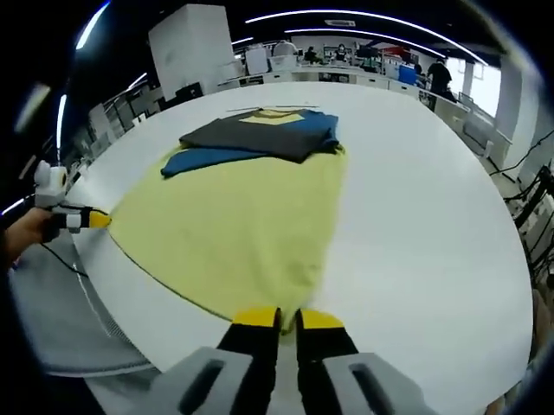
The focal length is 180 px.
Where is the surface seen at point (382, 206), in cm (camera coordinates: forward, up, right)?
(17.4, 1.7, 10.3)

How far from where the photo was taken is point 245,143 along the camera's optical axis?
0.926 ft

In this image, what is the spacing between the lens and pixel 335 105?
16.37 inches

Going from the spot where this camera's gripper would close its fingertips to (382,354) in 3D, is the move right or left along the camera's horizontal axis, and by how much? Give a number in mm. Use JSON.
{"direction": "right", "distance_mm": 57}

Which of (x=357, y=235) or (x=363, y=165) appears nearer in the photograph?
(x=357, y=235)

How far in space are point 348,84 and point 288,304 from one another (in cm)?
102.8

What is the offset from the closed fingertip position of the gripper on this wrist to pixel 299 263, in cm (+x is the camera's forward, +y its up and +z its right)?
(1.4, 2.3, 0.0)

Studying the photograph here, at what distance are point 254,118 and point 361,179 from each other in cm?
31.5

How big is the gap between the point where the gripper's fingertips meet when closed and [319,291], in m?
0.015

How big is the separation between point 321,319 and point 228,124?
1.404 feet

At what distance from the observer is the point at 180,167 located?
0.267m

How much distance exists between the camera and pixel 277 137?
0.917 ft

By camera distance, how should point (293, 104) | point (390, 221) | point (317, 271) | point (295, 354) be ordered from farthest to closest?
1. point (293, 104)
2. point (390, 221)
3. point (317, 271)
4. point (295, 354)

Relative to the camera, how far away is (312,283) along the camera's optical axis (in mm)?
131

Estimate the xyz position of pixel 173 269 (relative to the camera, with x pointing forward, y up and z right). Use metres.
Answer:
(0.149, -0.045, -0.108)

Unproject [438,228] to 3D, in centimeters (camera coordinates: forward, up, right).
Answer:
(14.6, -0.7, 16.6)

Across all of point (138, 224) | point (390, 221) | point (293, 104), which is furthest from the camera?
point (293, 104)

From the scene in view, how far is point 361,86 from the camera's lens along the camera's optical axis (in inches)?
26.24

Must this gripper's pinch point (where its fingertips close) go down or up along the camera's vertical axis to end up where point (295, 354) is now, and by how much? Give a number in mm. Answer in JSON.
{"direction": "down", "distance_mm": 33}

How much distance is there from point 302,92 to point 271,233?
2.167 feet

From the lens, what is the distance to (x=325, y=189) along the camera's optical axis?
194 millimetres

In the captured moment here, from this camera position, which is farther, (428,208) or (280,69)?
(280,69)

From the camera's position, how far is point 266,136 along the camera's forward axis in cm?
29.0

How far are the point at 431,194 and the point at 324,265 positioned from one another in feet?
0.576

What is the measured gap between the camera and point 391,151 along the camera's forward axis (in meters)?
0.243

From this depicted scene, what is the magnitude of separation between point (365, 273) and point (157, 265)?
0.199 meters

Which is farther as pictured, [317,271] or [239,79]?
[239,79]
